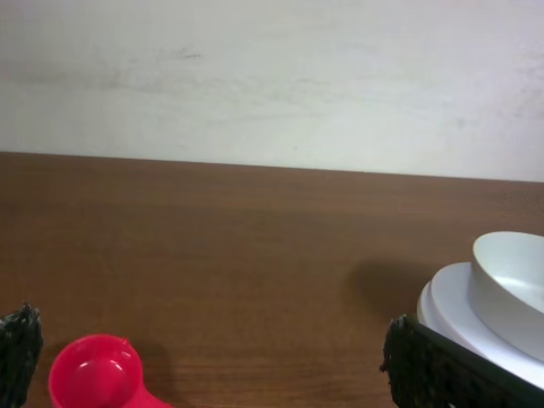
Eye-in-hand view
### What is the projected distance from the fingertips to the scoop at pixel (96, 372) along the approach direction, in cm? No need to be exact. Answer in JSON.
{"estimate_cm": 11}

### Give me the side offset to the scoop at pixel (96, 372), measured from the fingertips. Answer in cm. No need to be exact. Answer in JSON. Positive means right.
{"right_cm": -9}

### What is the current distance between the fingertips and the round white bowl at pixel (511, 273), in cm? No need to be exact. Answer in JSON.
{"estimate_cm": 35}

